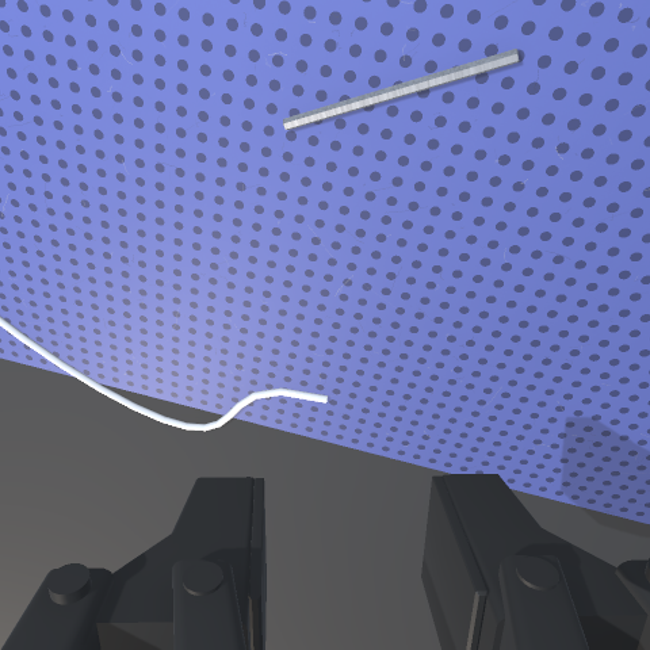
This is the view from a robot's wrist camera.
How far does the hand have to reach forward to get level with the driver bit? 15.6 centimetres.
Would you say the end effector should go up or down, in its camera view, to point directly at the driver bit? Up.
Compute the distance along the gripper's forward axis from the finger tips to point (202, 88). 17.7 centimetres.
Where is point (202, 88) left-right relative to the gripper fingers, and how far? Left by 3.9 centimetres.
Does the driver bit lie left or right of the jaws? Right.
Using the camera on my hand, how far up or down is point (126, 122) from where I point? Up by 4.3 centimetres.
Robot, how far are your fingertips from point (333, 508)? 31.3 centimetres.
Does the end effector need a leftward or rightward shift to align with point (126, 122)? Left.
